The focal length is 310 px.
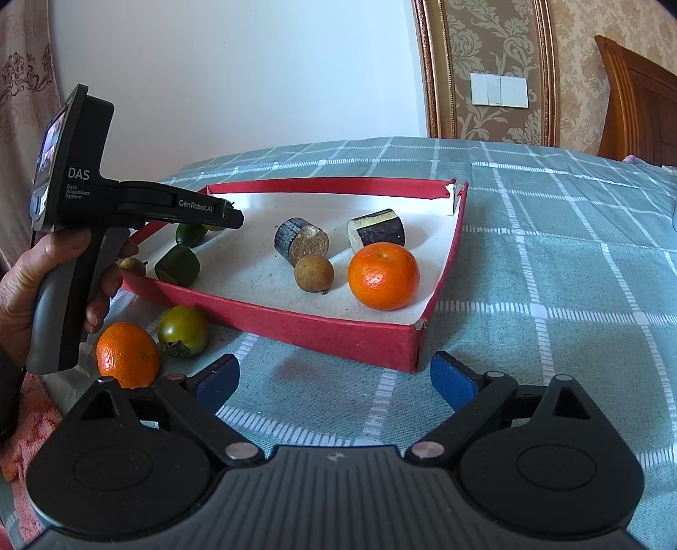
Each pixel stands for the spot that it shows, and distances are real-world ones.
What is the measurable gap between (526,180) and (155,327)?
1.475ft

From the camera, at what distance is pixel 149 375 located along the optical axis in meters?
0.16

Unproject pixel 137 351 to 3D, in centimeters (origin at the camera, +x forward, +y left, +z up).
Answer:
(15.7, 11.7, -4.1)

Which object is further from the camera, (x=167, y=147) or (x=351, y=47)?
(x=167, y=147)

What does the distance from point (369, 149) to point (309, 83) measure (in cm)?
41.4

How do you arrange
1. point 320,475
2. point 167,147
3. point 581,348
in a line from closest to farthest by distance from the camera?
point 320,475
point 581,348
point 167,147

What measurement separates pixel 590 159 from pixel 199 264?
0.67m

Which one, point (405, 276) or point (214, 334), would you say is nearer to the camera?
point (405, 276)

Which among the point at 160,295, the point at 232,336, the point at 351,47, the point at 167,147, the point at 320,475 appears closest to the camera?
the point at 320,475

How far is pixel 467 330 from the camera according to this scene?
17.5cm

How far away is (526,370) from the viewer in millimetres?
143

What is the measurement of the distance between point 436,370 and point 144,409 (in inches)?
4.40

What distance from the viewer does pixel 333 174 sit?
1.467 feet

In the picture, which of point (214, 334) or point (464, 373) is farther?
point (214, 334)

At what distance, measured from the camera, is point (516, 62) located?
596mm

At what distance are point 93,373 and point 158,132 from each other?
96.4 centimetres

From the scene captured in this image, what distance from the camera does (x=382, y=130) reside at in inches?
32.91

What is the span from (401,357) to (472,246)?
14.1 centimetres

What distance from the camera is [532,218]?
0.882 feet

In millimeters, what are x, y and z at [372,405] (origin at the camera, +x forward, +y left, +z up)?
(146, -18, -61)

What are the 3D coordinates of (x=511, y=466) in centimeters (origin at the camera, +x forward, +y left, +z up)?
(4.6, -3.4, -3.5)

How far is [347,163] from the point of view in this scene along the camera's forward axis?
48.0 centimetres

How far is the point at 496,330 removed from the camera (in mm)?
170
